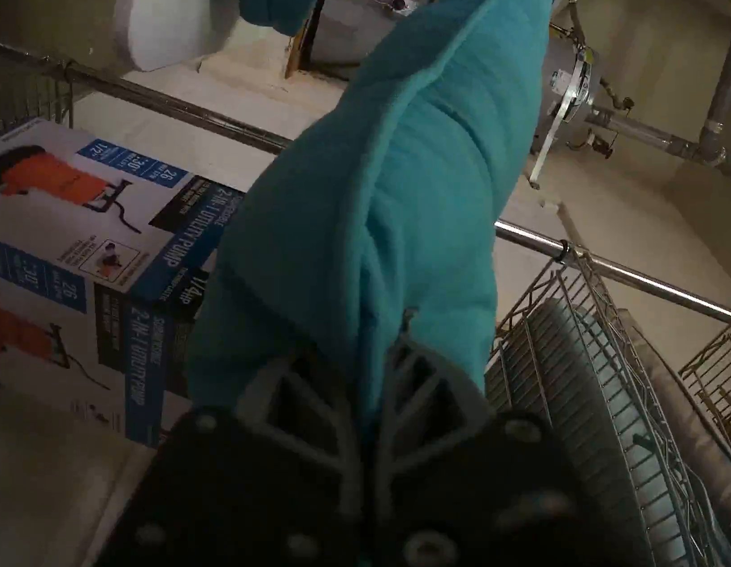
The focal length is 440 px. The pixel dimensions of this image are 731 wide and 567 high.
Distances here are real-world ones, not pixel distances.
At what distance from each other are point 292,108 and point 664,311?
5.772ft

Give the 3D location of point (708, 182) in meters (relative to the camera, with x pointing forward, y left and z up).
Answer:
(2.462, -2.168, 0.585)

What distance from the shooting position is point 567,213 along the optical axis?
6.496ft

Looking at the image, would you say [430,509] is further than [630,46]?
No

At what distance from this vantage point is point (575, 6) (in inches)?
82.74

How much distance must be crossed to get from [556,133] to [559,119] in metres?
0.083

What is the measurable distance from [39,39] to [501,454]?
5.037ft

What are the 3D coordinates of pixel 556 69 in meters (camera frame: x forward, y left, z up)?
(1.908, -0.924, 1.005)

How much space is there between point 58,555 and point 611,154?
9.677ft

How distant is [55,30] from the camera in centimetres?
107.9

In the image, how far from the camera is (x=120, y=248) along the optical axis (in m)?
0.371

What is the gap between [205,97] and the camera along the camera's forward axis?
64.56 inches

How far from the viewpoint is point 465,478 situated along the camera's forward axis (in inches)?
2.71

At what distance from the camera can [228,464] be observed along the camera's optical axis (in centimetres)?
7.0

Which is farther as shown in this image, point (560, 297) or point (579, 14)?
point (579, 14)

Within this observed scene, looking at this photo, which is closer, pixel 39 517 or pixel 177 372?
pixel 177 372

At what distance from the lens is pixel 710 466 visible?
431 mm
